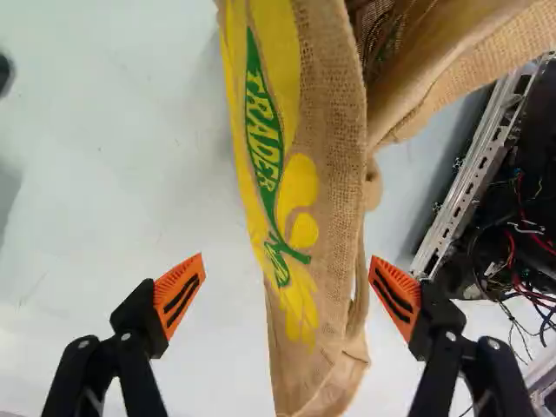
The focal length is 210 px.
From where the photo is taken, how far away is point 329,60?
0.276 feet

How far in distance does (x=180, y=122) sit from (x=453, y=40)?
14.44 inches

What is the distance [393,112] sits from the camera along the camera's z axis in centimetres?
13.1

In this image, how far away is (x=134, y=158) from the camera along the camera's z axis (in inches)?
14.40

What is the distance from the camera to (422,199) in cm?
50.6

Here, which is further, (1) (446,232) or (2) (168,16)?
(1) (446,232)

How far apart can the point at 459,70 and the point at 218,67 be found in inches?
12.86

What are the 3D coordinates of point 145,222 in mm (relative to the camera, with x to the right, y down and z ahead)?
(-286, 11, 423)

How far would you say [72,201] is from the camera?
0.383 meters

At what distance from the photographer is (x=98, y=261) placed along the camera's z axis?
1.466ft

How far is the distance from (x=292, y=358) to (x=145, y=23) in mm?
498

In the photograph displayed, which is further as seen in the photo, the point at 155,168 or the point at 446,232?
the point at 446,232

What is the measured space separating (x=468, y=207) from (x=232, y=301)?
58.7 centimetres

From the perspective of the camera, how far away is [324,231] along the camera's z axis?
0.143 meters

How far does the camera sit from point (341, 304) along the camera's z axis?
15.8 centimetres

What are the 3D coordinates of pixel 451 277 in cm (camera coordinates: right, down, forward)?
(36.6, 13.3, 45.3)

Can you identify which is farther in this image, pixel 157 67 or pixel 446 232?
pixel 446 232
